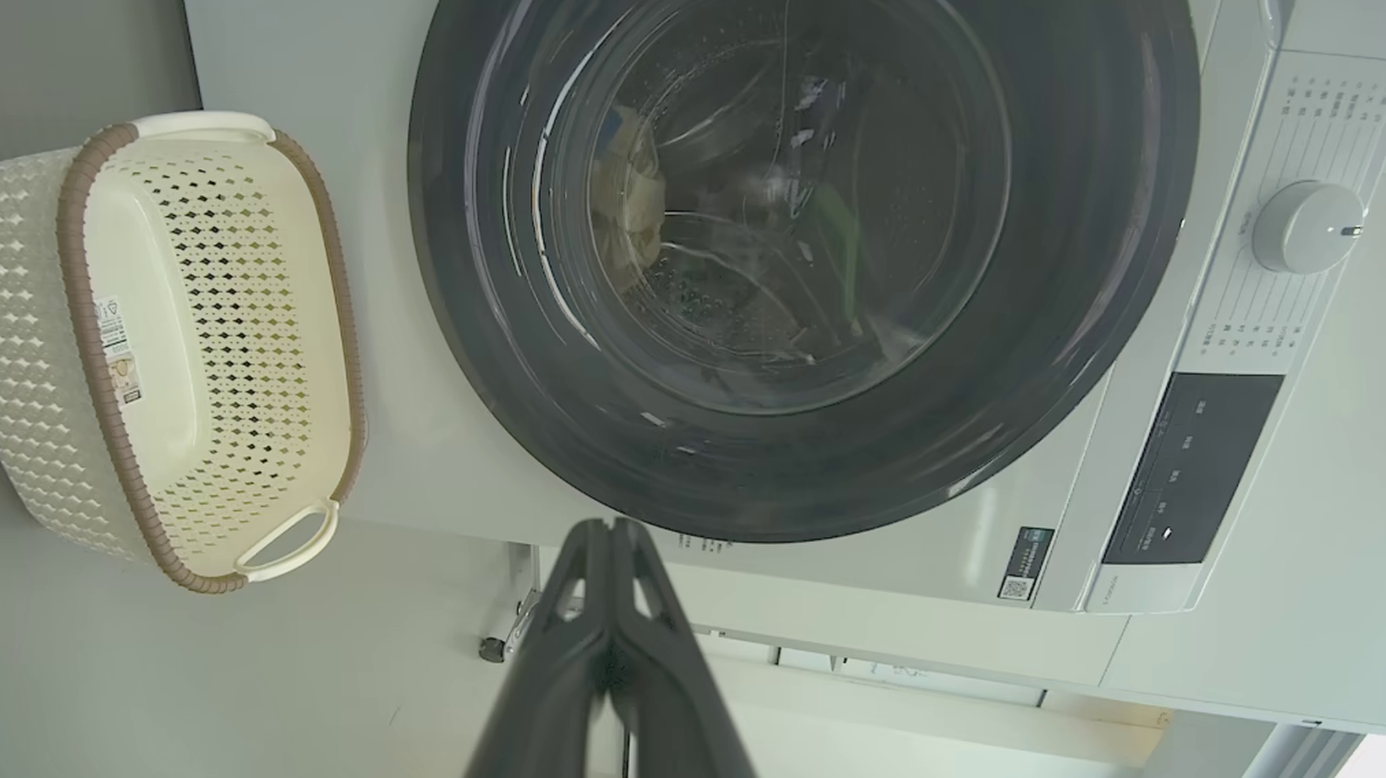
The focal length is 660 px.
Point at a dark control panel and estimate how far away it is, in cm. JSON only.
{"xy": [1193, 469], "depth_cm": 44.7}
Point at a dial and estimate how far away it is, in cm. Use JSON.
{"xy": [1303, 224], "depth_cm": 37.4}
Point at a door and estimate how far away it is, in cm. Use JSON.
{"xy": [495, 372], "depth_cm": 47.0}
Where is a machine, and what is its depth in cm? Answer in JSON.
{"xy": [413, 427], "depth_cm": 55.1}
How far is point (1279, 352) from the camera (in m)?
0.412
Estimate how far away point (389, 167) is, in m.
0.469
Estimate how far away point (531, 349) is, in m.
0.471
